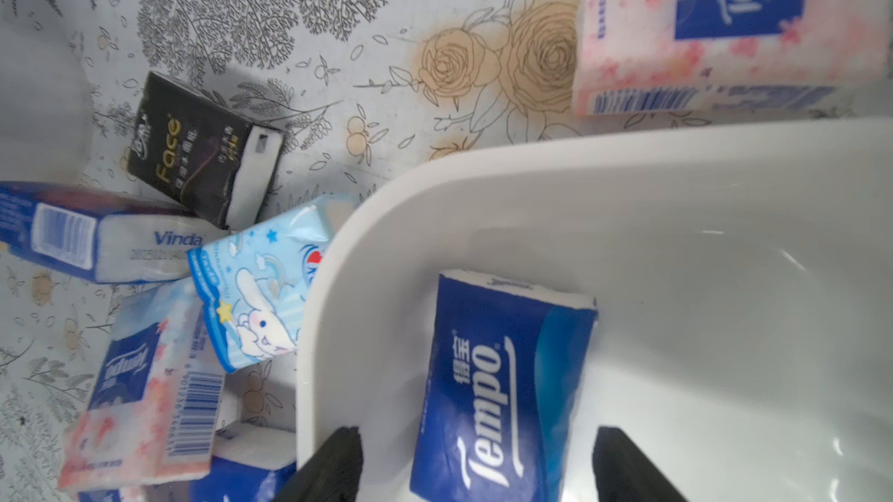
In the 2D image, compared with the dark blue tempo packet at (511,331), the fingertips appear lower.
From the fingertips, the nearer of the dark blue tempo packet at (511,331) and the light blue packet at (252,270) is the dark blue tempo packet.
